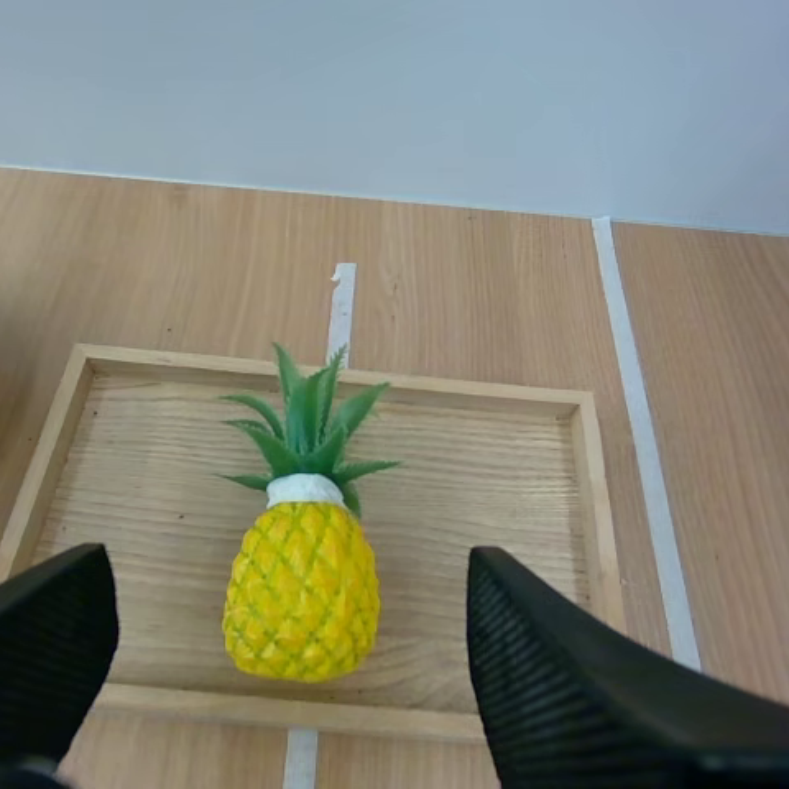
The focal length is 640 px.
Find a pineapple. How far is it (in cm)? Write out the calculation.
Location: (301, 609)
Opposite edges: (307, 681), (312, 375)
Size in the image = sqrt((312 - 307)^2 + (681 - 375)^2) = 306 px
True size: about 11.2 cm
Distance from the camera = focal length * true size / size in the image = 640 * 11.2 / 306 = 23.4 cm
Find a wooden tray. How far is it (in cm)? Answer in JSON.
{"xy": [502, 461], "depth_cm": 31.1}
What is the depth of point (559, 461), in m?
0.313
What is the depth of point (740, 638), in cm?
28.3
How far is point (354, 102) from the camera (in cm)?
35.6
